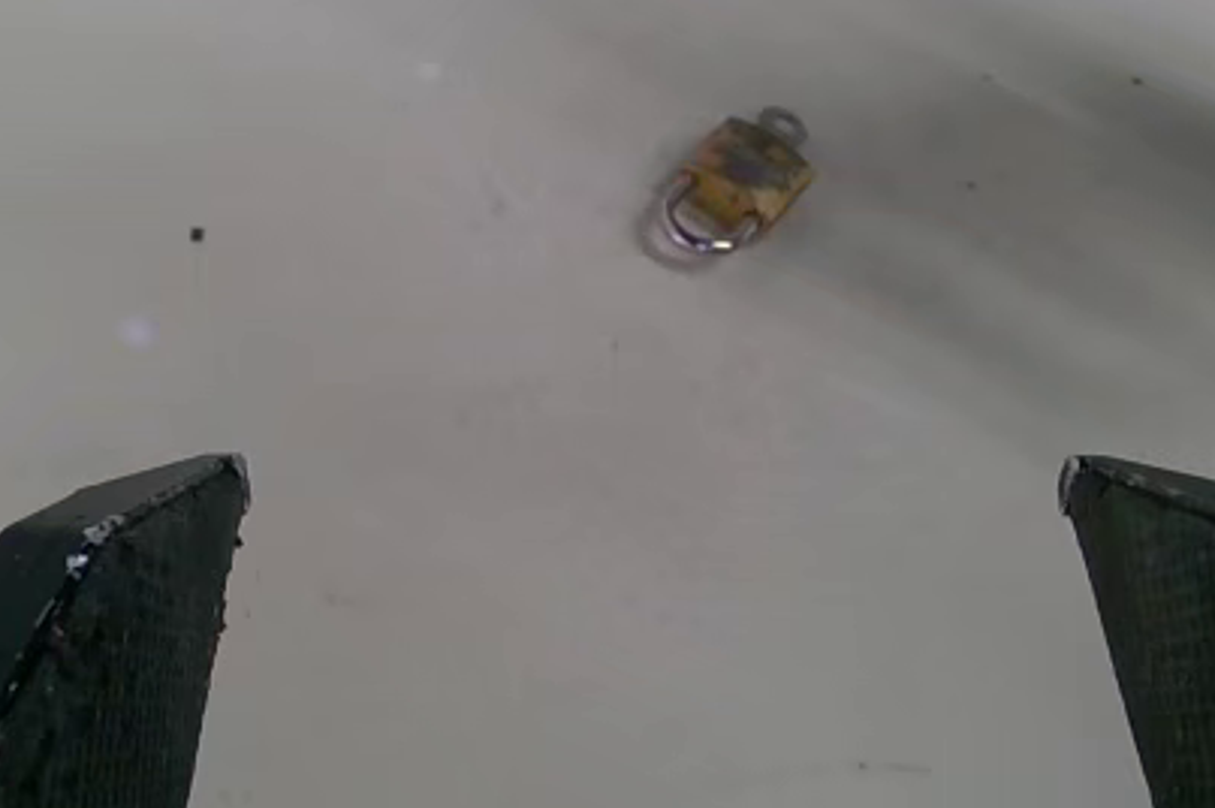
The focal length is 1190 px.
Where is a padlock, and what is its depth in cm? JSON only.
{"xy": [740, 179], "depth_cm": 24.6}
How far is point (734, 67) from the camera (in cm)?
26.9
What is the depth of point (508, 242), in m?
0.22
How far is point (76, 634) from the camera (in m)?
0.07
